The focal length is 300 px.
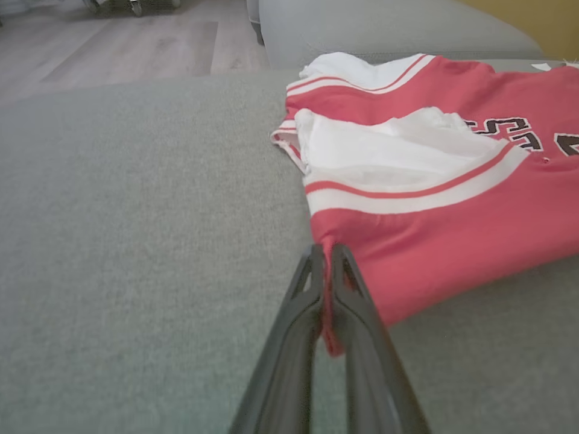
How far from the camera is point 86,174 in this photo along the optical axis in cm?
21.5

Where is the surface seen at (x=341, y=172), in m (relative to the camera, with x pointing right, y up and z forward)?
(0.029, 0.025, 0.164)

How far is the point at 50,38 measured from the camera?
1.85 metres

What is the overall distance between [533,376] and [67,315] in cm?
21.1

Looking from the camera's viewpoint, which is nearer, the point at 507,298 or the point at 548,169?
the point at 507,298

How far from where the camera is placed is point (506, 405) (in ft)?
0.34

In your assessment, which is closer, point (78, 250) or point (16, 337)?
point (16, 337)

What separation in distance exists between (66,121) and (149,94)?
75 mm

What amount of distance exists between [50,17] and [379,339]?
310.2 centimetres

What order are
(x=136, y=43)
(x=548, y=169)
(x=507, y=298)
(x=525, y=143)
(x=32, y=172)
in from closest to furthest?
1. (x=507, y=298)
2. (x=548, y=169)
3. (x=525, y=143)
4. (x=32, y=172)
5. (x=136, y=43)

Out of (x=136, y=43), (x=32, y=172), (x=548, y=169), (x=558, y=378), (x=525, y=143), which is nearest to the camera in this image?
(x=558, y=378)

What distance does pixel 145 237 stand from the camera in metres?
0.17

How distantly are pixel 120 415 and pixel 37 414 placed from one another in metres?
0.03

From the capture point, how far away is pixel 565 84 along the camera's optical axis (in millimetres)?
239

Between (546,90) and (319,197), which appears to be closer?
(319,197)

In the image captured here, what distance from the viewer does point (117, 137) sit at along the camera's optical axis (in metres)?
0.25

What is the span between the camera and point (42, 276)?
0.520 ft

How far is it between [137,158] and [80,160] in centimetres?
4.4

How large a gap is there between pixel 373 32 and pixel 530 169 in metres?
0.50

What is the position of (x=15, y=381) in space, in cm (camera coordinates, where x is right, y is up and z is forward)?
(-11.2, -6.8, 12.5)

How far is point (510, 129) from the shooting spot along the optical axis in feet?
0.67

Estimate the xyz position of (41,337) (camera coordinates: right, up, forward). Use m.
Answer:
(-0.109, -0.053, 0.136)

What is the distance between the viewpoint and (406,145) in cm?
18.1
